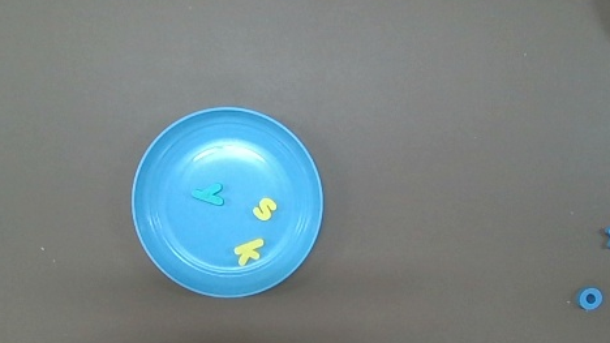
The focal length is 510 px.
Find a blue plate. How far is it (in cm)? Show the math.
Pixel: (227, 188)
Endpoints: (160, 135), (295, 269)
Size in pixels = √((295 - 160)² + (269 - 135)²) = 190 px
True size ≈ 19.7 cm
Depth = focal length · true size / size in pixels = 510 · 19.7 / 190 = 52.9 cm
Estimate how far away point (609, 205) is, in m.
0.55
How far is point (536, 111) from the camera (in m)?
0.54
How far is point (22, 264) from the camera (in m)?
0.56
